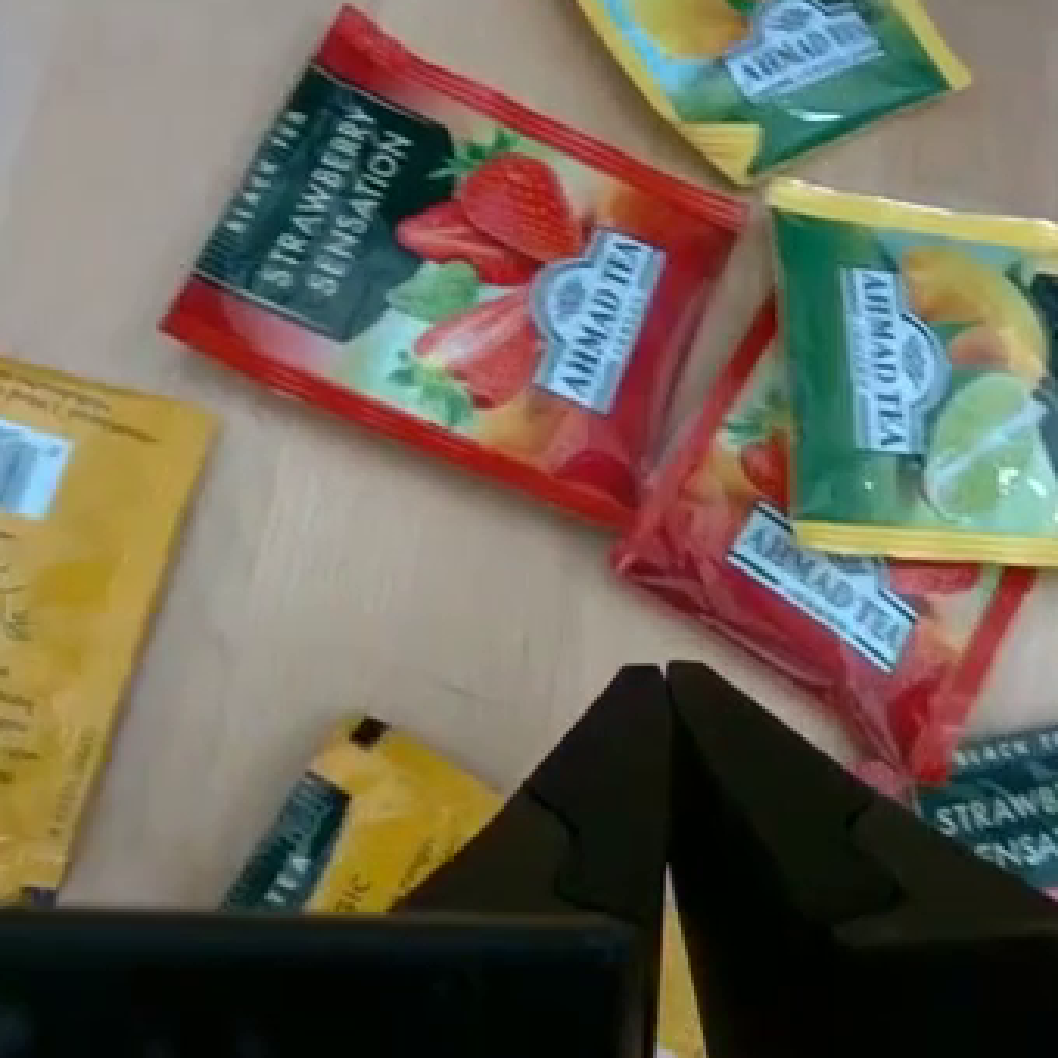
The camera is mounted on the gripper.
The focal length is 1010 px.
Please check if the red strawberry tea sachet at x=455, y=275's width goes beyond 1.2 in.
Yes
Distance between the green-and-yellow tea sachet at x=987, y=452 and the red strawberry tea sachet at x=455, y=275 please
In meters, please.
0.091 m
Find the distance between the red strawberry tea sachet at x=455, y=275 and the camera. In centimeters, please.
15.5 cm
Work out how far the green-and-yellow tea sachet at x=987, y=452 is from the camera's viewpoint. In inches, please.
6.5 in
